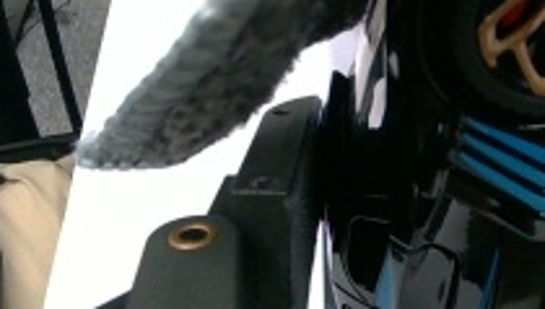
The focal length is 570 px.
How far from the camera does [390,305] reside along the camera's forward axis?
8.1cm

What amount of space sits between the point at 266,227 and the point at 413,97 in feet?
0.081

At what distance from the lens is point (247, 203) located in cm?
7.2

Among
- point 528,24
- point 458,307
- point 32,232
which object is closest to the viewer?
point 528,24

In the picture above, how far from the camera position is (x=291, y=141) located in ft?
0.274

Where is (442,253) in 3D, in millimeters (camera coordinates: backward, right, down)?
(-75, 23, 13)

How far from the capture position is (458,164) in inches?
2.71

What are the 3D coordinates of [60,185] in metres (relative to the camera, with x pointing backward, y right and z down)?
(-0.323, -0.111, 0.016)

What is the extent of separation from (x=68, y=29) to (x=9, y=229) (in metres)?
1.076

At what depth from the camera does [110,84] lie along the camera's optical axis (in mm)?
227

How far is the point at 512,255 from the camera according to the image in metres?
0.070

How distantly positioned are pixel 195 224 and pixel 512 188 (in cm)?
3.9

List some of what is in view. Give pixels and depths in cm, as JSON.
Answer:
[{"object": "toy car", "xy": [481, 229], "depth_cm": 7.1}]

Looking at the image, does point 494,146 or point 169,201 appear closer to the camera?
point 494,146

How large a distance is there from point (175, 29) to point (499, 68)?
19.6cm

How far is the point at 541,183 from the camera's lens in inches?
2.59

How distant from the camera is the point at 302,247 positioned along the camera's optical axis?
3.07 inches
